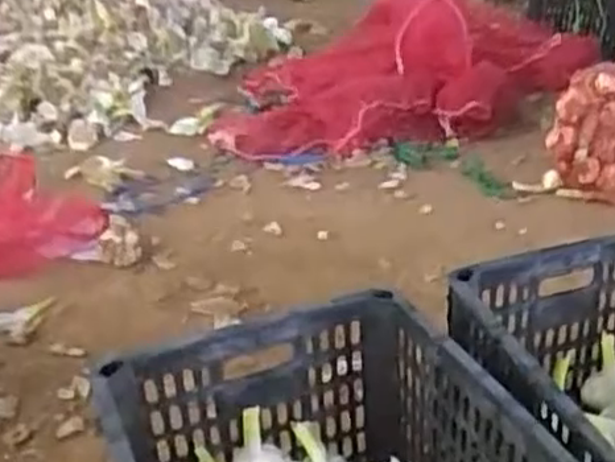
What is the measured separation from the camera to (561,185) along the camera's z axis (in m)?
1.46

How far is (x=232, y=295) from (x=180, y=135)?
58.1 cm

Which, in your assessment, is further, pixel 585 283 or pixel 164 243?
pixel 164 243

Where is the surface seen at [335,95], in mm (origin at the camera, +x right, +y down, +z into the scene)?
(56, -240, 1562)

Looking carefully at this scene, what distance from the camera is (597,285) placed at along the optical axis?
0.93 m

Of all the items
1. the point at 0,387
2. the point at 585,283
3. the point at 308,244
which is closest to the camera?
the point at 585,283

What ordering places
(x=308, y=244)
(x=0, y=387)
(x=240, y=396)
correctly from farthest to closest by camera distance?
(x=308, y=244) → (x=0, y=387) → (x=240, y=396)

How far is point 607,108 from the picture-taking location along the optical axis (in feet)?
4.46

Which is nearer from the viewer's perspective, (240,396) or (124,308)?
(240,396)

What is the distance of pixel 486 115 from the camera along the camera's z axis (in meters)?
1.69

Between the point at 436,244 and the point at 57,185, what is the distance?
710 mm

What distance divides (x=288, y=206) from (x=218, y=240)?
0.16 m

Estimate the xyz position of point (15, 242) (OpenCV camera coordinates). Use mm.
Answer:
(-430, 21, 1369)

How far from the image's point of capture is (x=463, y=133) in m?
1.75

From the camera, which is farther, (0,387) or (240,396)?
(0,387)

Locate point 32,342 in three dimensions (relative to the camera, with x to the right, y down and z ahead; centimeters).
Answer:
(-36.6, 15.4, 121.7)

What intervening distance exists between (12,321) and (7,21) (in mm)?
993

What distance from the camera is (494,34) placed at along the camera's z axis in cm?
225.6

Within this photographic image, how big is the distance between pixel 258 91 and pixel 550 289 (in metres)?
1.04

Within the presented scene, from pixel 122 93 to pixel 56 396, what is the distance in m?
0.85

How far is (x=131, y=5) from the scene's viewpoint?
1.95 meters

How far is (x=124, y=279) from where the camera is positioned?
53.46 inches

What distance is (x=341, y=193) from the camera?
1644 mm
